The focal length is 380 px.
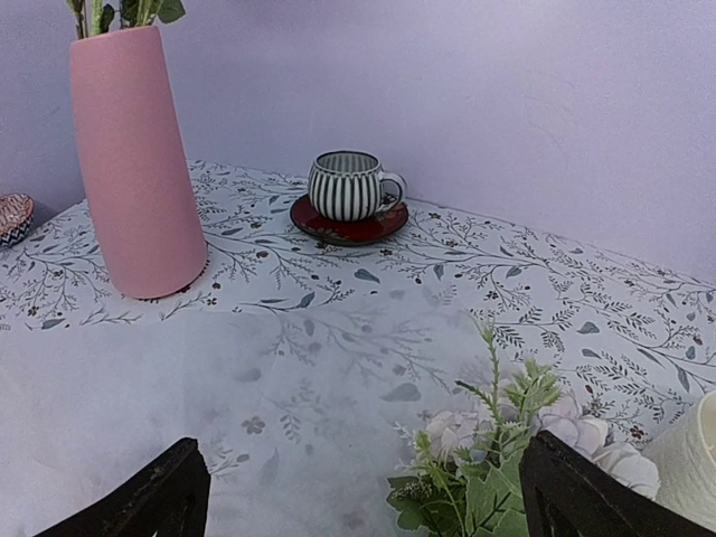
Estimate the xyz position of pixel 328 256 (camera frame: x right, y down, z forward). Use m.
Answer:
(-0.037, -0.012, 0.452)

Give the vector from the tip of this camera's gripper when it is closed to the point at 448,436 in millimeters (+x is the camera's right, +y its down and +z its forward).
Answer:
(45, 37, 89)

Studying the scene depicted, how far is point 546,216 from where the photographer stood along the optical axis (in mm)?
512

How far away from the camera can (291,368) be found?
314 mm

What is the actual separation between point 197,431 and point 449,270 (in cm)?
31.8

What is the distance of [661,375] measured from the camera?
0.300 meters

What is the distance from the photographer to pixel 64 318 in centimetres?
33.9

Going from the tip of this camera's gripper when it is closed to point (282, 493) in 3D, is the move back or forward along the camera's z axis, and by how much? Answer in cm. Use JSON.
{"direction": "forward", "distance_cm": 12.8}

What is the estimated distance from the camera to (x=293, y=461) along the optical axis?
0.798ft

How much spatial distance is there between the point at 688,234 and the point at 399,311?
462mm

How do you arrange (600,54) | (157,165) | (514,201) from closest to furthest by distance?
1. (157,165)
2. (600,54)
3. (514,201)

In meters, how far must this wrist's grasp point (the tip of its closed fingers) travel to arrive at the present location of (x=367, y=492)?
0.167

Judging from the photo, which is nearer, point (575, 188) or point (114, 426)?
point (114, 426)

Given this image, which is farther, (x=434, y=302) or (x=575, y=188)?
(x=575, y=188)

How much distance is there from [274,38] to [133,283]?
425 mm

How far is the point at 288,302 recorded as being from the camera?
15.12 inches

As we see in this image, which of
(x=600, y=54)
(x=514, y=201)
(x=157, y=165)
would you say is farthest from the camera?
(x=514, y=201)

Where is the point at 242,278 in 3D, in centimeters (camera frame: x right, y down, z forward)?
(-13.1, 1.3, 41.3)

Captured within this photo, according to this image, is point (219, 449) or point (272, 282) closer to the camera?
point (219, 449)

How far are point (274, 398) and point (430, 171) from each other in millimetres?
401

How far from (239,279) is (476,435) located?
0.316 metres

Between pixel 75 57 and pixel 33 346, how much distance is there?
29.5cm

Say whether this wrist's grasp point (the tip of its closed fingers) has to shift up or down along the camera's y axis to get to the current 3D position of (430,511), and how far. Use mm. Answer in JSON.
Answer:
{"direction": "down", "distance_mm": 86}

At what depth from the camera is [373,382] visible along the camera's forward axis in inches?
12.06

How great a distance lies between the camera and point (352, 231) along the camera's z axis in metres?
0.479

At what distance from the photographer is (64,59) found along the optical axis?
1.607 feet

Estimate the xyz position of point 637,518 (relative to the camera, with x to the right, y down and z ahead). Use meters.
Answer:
(0.052, 0.047, 0.047)
